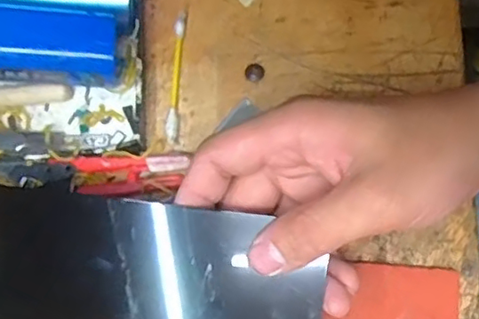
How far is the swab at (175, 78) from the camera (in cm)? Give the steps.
Edge pixels: (180, 13), (170, 147)
Physical size ≈ 7.4 cm
Size in pixels = √((180 - 170)² + (147 - 13)²) = 134 px
Focal length ≈ 600 px
Distance = focal length · physical size / size in pixels = 600 · 7.4 / 134 = 33.1 cm
